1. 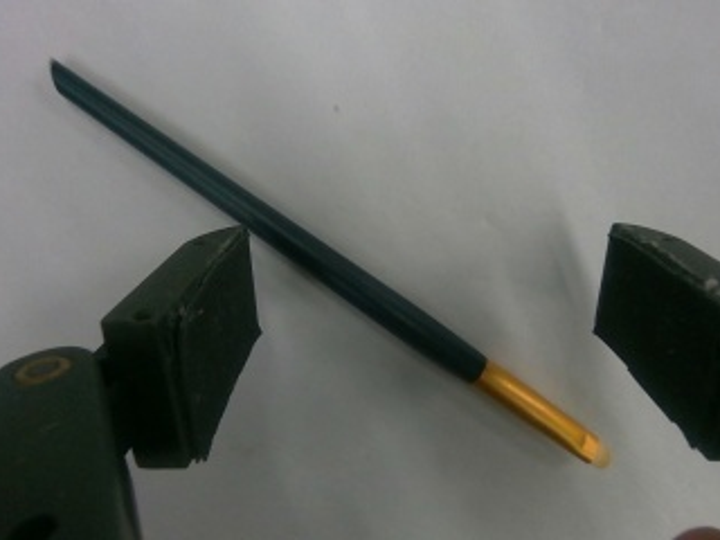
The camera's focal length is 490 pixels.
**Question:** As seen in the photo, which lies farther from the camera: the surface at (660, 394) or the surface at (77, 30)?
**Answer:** surface at (77, 30)

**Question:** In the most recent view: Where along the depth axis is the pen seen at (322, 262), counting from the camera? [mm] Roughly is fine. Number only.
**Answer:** 110

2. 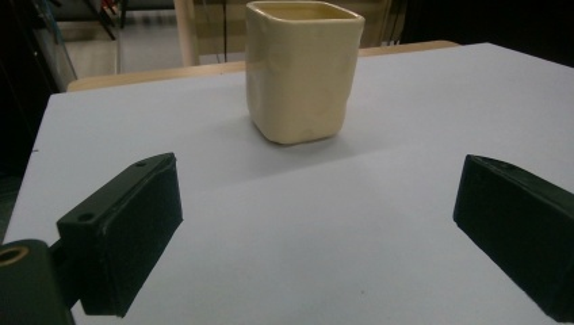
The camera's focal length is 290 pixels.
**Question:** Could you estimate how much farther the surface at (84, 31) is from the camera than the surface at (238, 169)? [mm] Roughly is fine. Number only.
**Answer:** 2733

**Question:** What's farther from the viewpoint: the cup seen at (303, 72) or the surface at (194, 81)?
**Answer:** surface at (194, 81)

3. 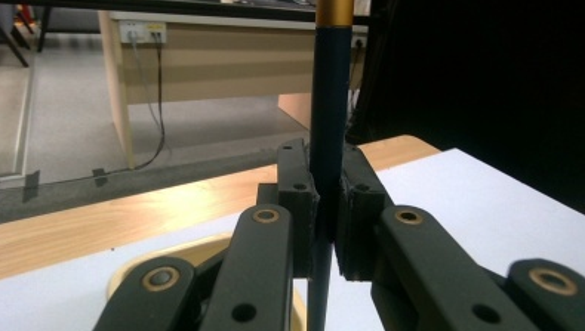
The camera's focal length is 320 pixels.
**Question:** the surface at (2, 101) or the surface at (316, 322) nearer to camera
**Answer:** surface at (316, 322)

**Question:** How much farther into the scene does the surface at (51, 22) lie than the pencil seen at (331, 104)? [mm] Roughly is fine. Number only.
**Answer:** 2859

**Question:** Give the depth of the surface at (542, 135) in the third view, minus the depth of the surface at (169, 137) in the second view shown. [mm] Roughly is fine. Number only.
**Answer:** 599

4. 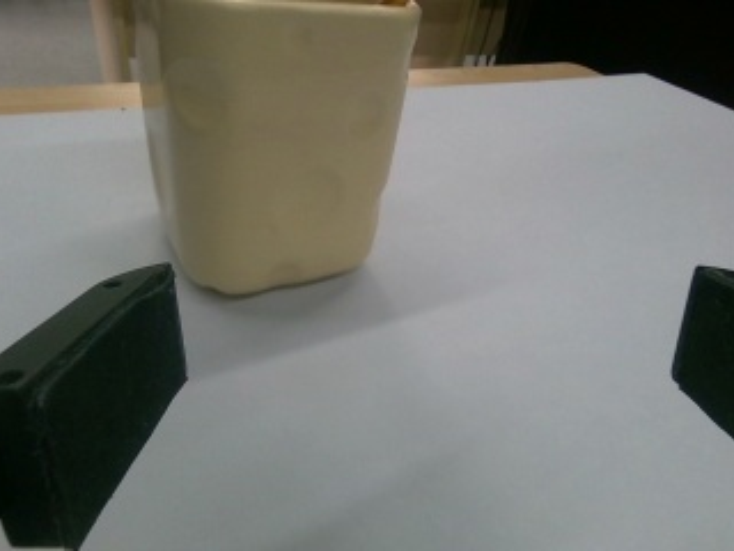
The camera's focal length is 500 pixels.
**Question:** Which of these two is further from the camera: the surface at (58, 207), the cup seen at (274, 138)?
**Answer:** surface at (58, 207)

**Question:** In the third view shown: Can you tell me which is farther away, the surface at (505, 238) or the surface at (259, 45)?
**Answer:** surface at (259, 45)

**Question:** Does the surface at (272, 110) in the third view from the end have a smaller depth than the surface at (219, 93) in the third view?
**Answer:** yes

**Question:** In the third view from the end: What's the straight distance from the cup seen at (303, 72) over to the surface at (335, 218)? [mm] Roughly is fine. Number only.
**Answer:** 114

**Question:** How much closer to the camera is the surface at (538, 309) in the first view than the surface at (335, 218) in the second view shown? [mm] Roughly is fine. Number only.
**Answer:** 94

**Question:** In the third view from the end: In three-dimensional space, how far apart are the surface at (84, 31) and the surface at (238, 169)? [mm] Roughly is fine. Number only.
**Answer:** 3653

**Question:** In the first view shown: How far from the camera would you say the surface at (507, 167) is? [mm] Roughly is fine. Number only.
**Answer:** 108

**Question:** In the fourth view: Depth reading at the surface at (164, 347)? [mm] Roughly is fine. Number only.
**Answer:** 87

